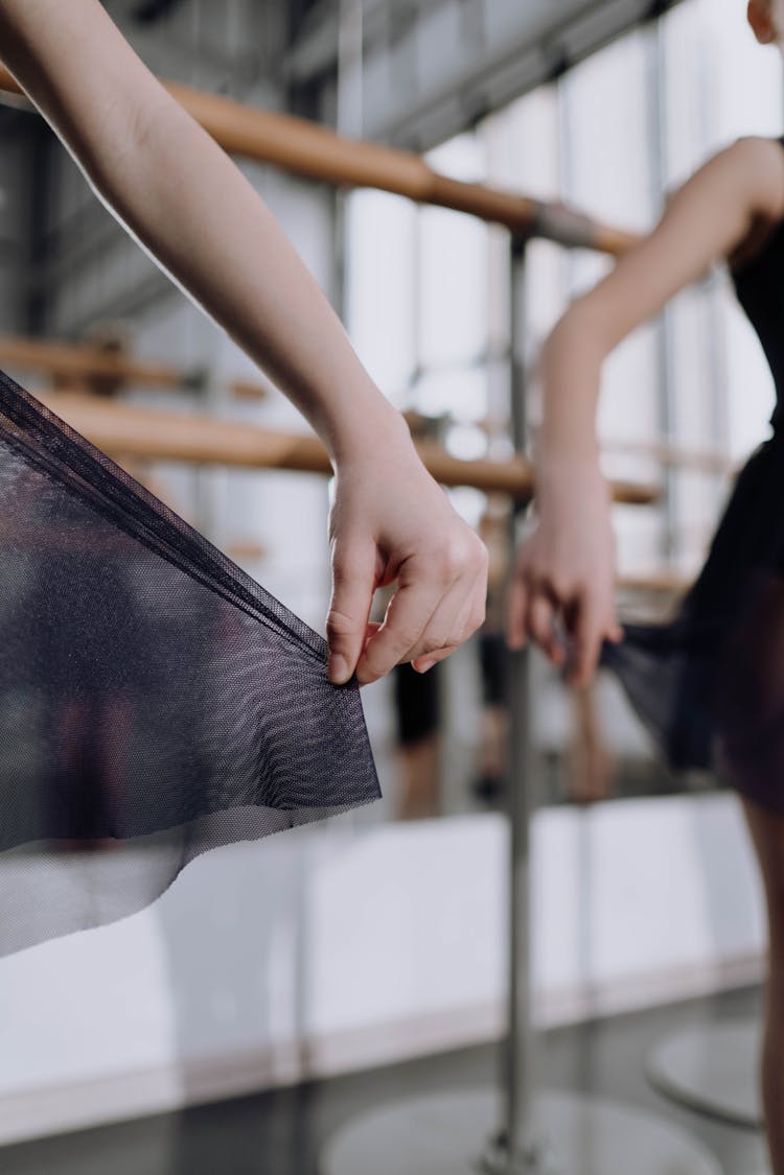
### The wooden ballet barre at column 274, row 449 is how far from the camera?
4.9 feet

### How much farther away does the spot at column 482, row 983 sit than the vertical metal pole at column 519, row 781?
1.1 feet

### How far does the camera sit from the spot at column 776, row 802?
4.6 feet

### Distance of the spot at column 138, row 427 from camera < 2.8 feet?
No

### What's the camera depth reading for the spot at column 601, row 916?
7.6 feet

